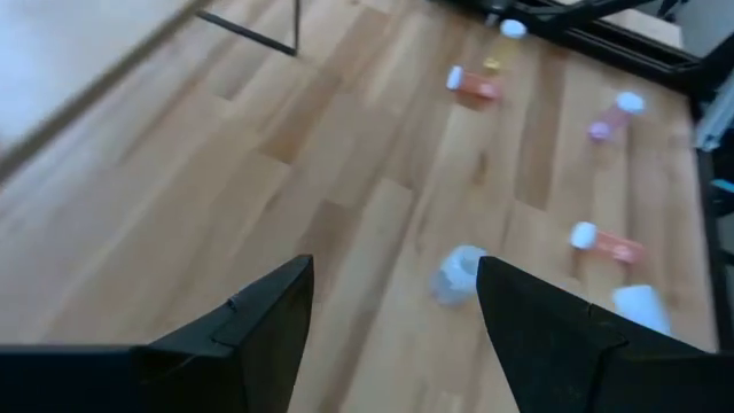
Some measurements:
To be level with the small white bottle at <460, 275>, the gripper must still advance 6.0 in.
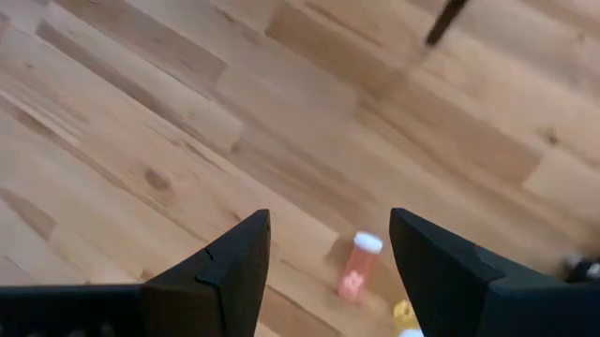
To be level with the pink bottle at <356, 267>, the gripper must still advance 6.3 in.
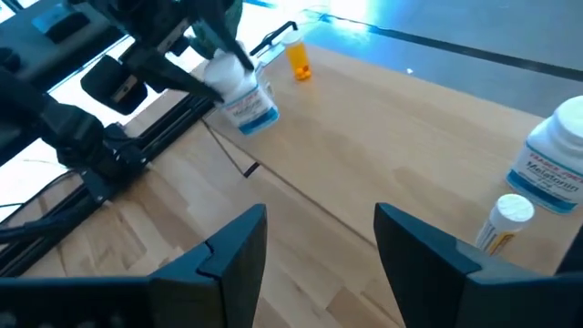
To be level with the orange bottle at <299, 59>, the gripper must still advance 12.5 in.
